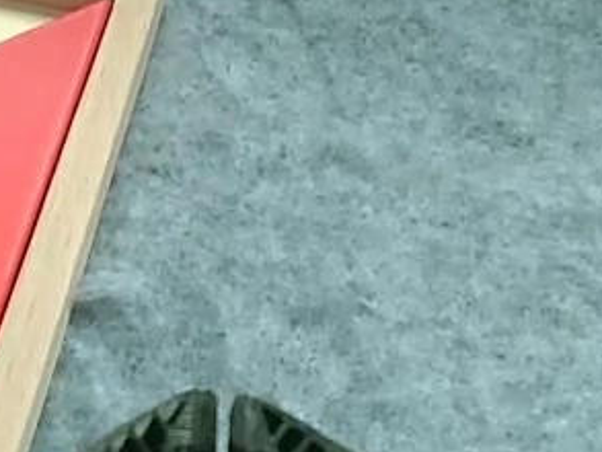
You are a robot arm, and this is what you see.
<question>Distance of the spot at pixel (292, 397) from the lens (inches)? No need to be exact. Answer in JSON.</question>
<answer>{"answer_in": 7}</answer>
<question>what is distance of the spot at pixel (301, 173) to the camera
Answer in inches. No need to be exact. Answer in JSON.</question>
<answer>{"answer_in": 8}</answer>
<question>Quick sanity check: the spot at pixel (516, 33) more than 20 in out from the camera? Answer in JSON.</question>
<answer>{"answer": false}</answer>
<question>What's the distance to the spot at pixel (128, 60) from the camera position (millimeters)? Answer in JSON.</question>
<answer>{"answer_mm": 207}</answer>
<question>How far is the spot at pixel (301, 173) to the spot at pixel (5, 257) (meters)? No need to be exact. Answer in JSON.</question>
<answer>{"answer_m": 0.07}</answer>
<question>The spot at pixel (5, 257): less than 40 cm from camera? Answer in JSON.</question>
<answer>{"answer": true}</answer>
